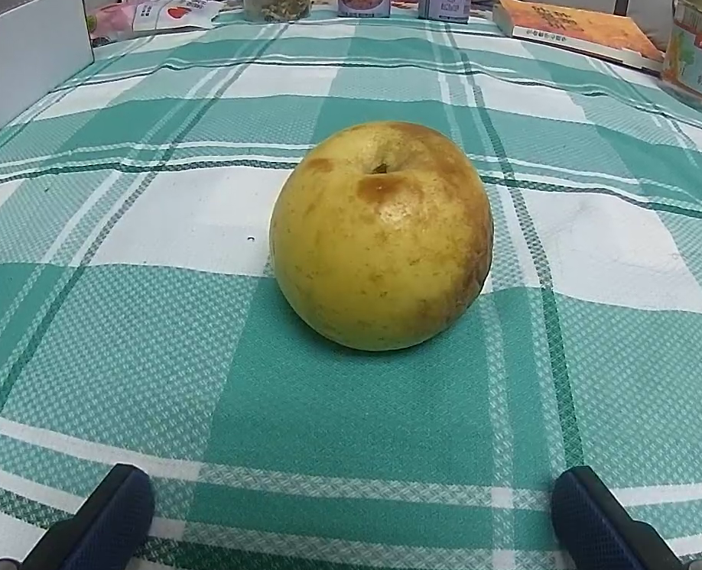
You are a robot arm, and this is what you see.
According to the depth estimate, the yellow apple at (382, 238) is 107 millimeters from the camera.
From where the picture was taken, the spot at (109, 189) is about 210 millimeters away.
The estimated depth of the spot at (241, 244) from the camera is 173 millimeters.
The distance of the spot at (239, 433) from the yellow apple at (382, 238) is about 61 millimeters.
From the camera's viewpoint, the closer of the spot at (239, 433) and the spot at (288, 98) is the spot at (239, 433).
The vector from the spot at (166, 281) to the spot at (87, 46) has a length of 434 millimeters.
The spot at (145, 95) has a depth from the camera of 311 millimeters.
